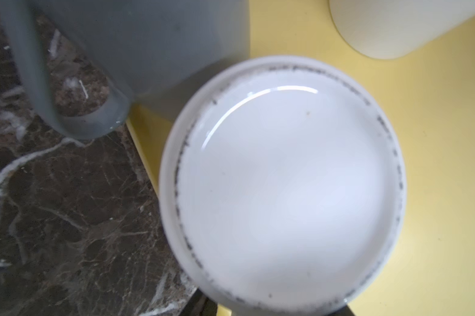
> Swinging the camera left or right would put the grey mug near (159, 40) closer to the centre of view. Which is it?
left
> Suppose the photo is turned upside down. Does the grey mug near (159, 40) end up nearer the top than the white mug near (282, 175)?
no
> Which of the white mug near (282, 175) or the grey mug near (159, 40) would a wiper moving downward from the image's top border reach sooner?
the grey mug
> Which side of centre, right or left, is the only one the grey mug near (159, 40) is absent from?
right
